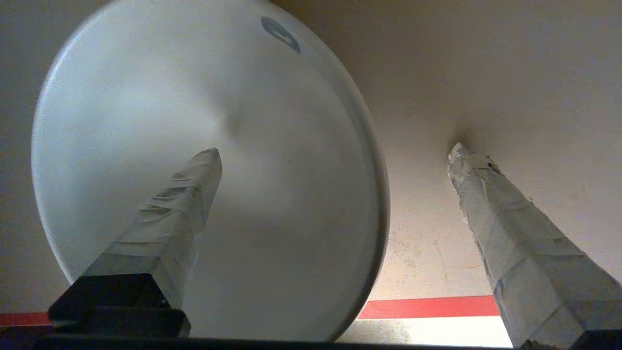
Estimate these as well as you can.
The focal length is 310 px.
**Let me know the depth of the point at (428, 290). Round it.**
The camera is 14 centimetres from the point at (428, 290).

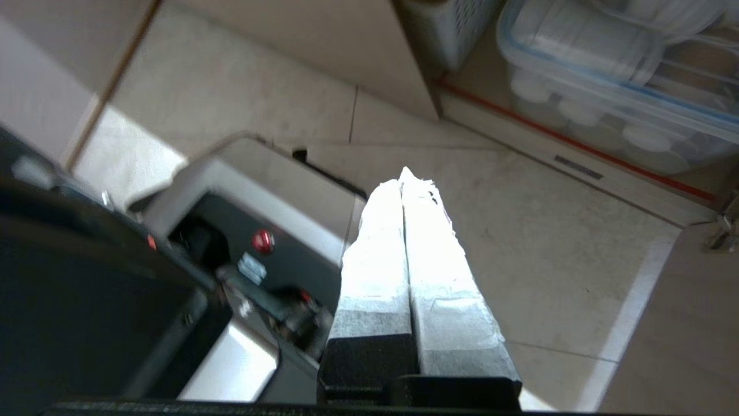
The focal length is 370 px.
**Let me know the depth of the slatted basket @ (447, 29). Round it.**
The camera is 50 centimetres from the slatted basket @ (447, 29).

